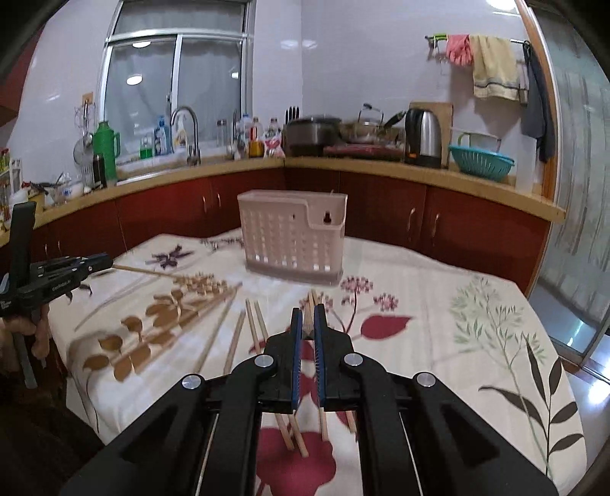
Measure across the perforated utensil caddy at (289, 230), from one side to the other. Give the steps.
True size: about 15.6 cm
Edges: (287, 278), (292, 191)
Apparent size = sqrt((292 - 287)^2 + (278 - 191)^2) = 87 px
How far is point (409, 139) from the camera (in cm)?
70.6
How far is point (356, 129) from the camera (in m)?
0.914
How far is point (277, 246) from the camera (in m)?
0.397
